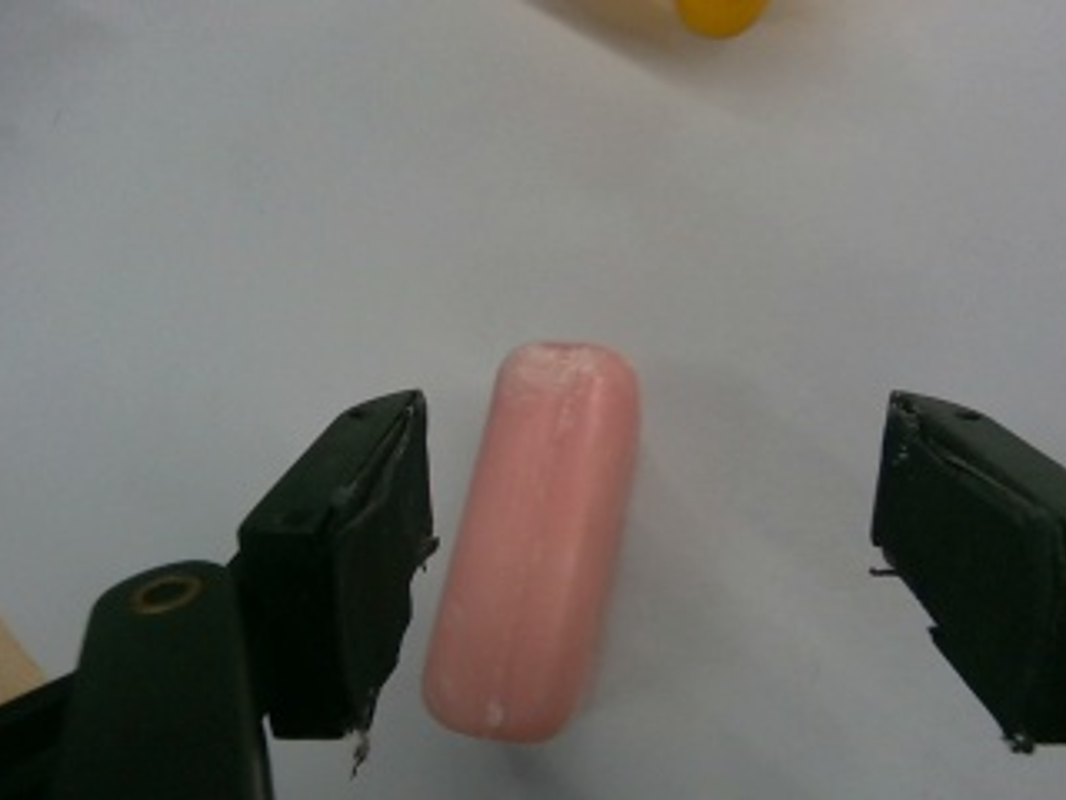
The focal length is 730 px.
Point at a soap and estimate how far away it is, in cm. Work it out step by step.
Location: (511, 651)
Endpoints: (490, 739), (589, 345)
Size in pixels = √((589 - 490)² + (739 - 345)²) = 406 px
Actual size ≈ 7.6 cm
Depth = focal length · actual size / size in pixels = 730 · 7.6 / 406 = 13.7 cm
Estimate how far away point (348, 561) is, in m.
0.070
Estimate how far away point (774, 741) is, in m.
0.169
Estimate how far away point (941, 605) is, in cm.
8.5
